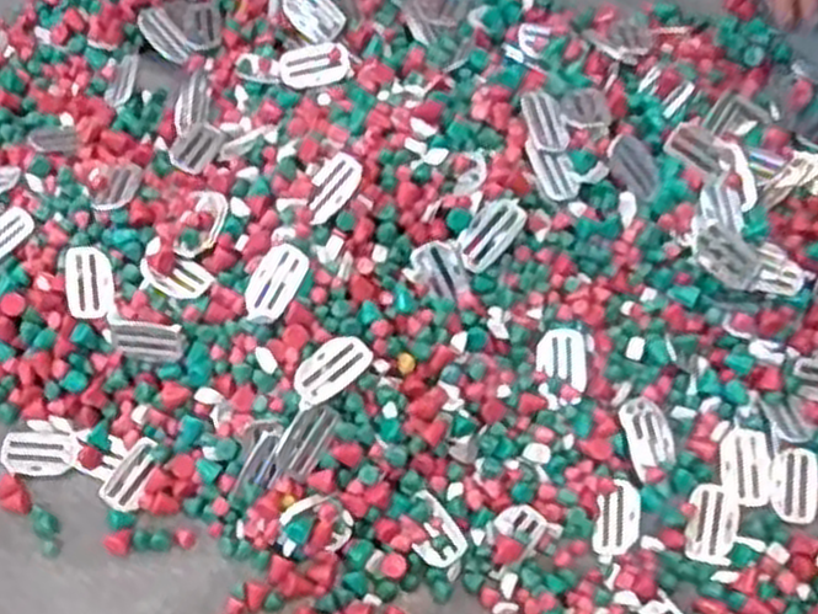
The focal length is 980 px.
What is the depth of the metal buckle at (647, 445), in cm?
59.8
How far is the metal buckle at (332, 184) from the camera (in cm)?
59.0
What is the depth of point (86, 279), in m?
0.587
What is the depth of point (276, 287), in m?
0.569
